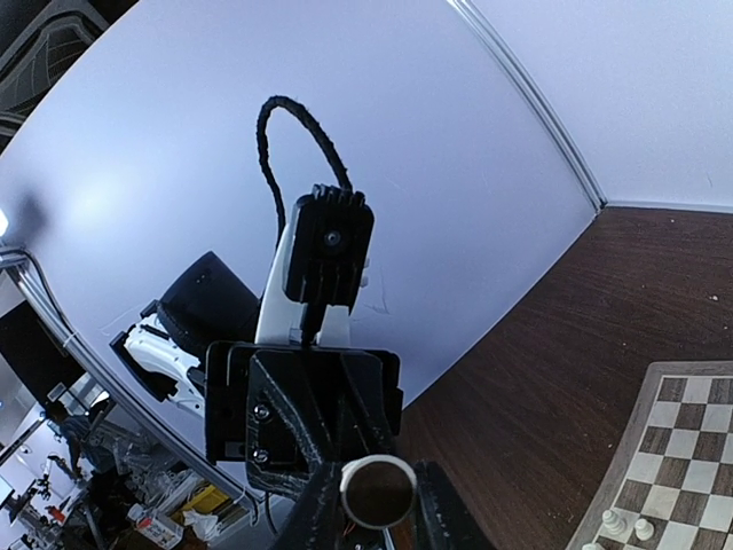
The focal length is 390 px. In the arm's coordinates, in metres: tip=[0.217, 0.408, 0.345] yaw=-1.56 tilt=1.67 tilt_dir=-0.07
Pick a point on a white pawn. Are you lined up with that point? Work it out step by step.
White pawn: pixel (645, 529)
Going straight down, the gripper lands: below the picture
Offset right in the picture ~ 0.052 m
Offset up in the picture ~ 0.077 m
Picture right, in the arm's axes = (cos(yaw), sin(yaw)) = (cos(-1.56), sin(-1.56)) = (0.011, -1.000)
Picture up, in the arm's axes = (-sin(yaw), cos(yaw)) = (1.000, 0.011)
Move = offset right * picture right + offset up * picture up = 0.052 * (0.011, -1.000) + 0.077 * (1.000, 0.011) = (0.078, -0.051) m
Target = tip + move = (0.217, 0.408) + (0.078, -0.051) = (0.295, 0.357) m
Distance to move = sqrt(0.078**2 + (-0.051)**2) = 0.093 m
Lined up (within 0.02 m)? 0.093 >= 0.02, so no
